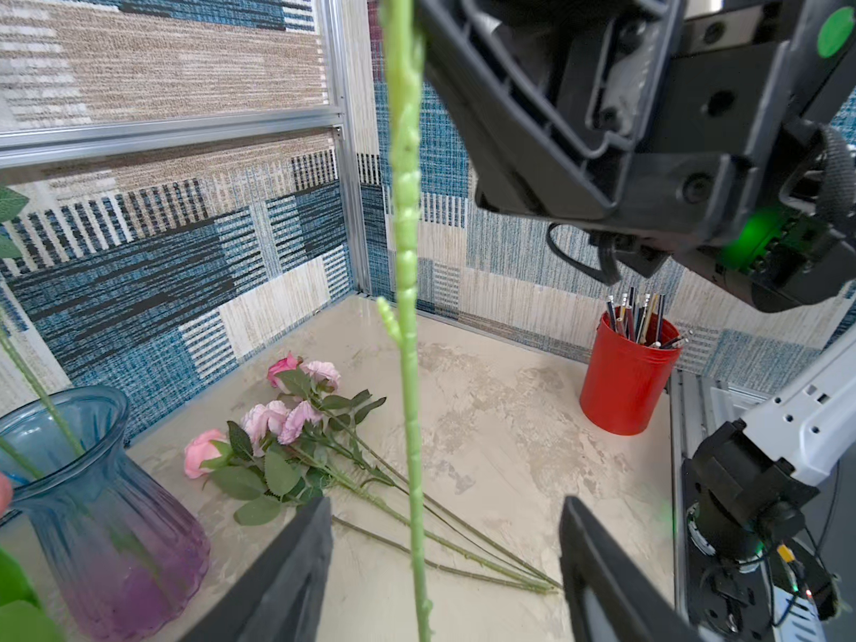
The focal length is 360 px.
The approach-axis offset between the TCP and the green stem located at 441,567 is 0.17 metres.
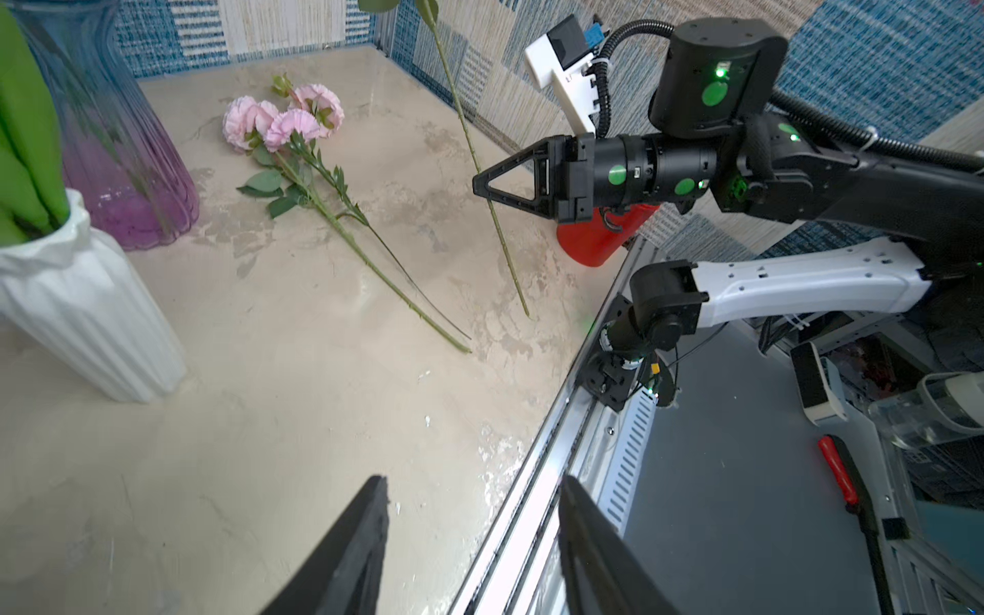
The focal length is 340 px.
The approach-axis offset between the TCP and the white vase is 0.11 metres.
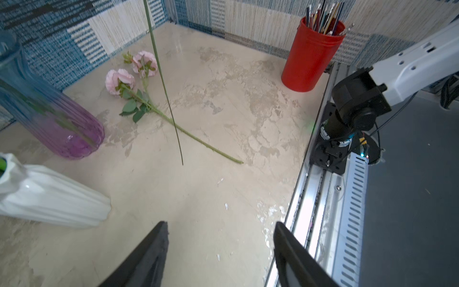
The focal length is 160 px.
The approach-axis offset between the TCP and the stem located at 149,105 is 0.38 metres.
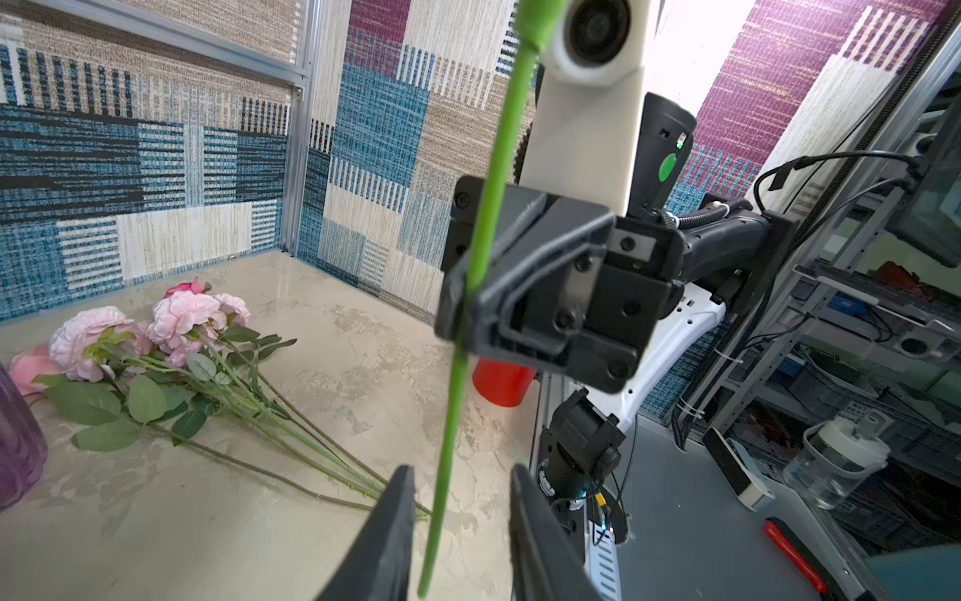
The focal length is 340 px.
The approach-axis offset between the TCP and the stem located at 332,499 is 0.18 metres.
